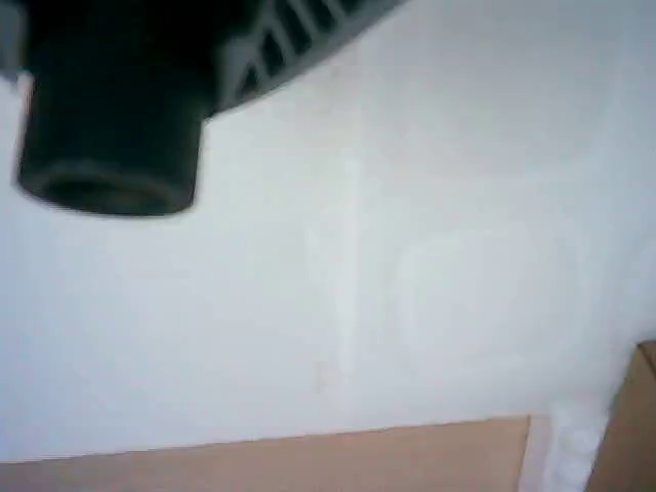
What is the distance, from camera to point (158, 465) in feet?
0.710

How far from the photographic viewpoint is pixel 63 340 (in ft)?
0.801

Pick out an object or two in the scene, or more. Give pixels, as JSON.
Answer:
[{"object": "black sleeve", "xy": [109, 144]}]

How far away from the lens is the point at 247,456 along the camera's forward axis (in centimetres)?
22.2
